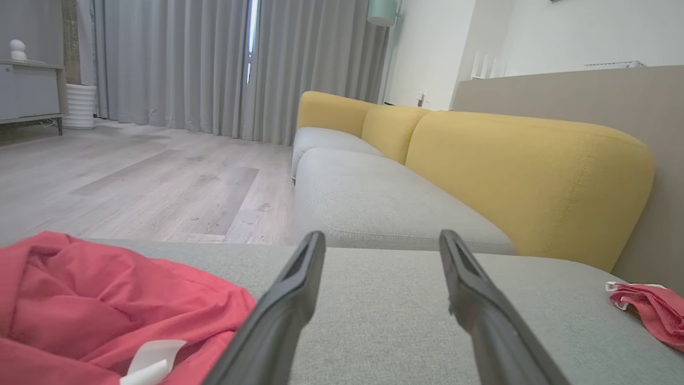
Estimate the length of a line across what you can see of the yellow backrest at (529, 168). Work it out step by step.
True size ≈ 40.6 cm
Edges: (515, 245), (539, 118)
Apparent size = √((539 − 515)² + (245 − 118)²) = 129 px
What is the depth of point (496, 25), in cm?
180.1
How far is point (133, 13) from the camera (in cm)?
260.3
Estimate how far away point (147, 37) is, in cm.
270.6
